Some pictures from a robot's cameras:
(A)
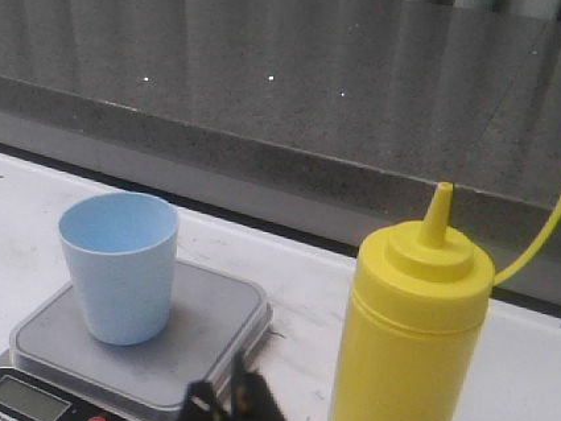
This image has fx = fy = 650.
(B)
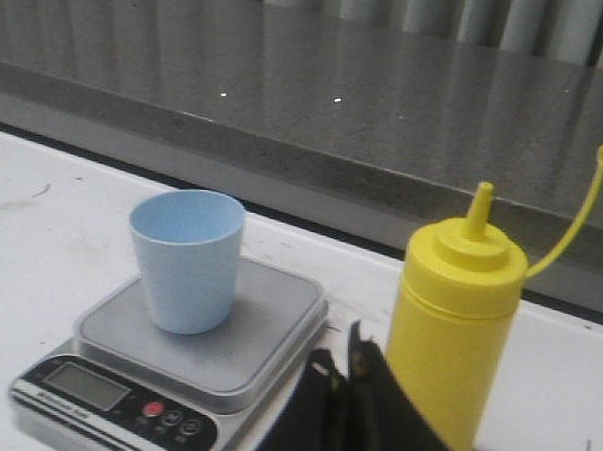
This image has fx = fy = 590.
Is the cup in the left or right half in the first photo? Left.
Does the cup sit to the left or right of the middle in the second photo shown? Left.
